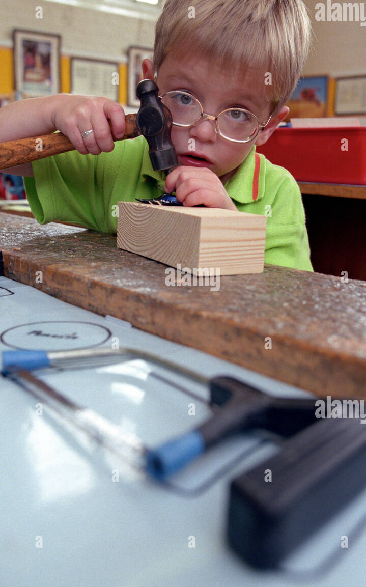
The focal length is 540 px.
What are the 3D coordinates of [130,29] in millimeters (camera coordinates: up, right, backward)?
(2427, -486, -4991)

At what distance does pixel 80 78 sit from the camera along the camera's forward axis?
473cm

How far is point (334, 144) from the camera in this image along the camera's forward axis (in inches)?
62.5

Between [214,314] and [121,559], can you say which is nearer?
[121,559]

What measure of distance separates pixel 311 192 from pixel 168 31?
0.76m

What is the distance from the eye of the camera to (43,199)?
1.10 meters

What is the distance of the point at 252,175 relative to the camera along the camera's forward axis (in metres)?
1.15

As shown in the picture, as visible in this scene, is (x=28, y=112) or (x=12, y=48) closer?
(x=28, y=112)

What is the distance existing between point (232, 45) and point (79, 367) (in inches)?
28.3

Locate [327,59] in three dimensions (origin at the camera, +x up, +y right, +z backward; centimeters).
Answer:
(233, 144, -537)

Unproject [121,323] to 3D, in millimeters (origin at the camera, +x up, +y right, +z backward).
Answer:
(-30, -62, -550)

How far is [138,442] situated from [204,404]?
0.28ft

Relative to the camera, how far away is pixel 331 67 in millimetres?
5353

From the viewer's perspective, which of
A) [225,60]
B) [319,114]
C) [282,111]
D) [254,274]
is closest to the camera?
[254,274]

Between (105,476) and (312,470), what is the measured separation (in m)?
0.12

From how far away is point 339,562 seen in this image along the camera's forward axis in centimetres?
25

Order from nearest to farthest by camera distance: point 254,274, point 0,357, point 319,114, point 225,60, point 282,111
point 0,357 < point 254,274 < point 225,60 < point 282,111 < point 319,114

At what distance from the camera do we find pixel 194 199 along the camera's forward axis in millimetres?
833

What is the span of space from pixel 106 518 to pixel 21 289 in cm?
47

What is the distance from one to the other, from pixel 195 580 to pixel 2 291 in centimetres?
51

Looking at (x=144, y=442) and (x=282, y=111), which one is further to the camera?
(x=282, y=111)

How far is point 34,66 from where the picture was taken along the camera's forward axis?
4420mm

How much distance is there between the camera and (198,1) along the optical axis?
981 mm
